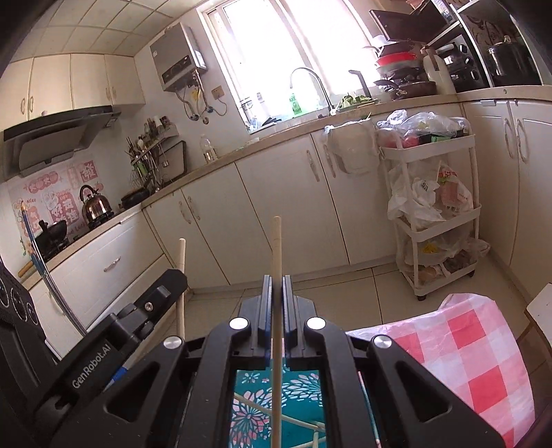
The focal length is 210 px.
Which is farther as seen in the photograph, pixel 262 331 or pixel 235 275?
pixel 235 275

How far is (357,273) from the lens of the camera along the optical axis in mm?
1054

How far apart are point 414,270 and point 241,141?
1.315 m

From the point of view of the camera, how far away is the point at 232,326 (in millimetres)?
76

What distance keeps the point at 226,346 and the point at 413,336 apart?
0.310 metres

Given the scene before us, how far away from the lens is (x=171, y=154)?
145.8cm

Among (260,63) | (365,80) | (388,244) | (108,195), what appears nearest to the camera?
(388,244)

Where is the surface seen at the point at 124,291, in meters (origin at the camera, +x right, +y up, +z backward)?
(-0.857, -0.340, -0.931)

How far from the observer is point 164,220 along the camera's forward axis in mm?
1182

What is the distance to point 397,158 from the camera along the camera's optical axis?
55.4 centimetres

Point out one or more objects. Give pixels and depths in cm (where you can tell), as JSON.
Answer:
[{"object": "rolling cart", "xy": [438, 220], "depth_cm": 57.8}, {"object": "teal floral mat", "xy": [300, 389]}]

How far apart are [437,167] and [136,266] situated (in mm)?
1516

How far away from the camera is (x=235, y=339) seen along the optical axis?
0.235 feet

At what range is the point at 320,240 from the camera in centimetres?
101.6

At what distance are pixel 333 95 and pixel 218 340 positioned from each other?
150.8 cm

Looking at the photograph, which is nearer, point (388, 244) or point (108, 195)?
point (388, 244)

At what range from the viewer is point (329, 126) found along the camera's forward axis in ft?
2.238

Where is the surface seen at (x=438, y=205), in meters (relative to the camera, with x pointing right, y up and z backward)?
(0.665, 0.104, -0.689)
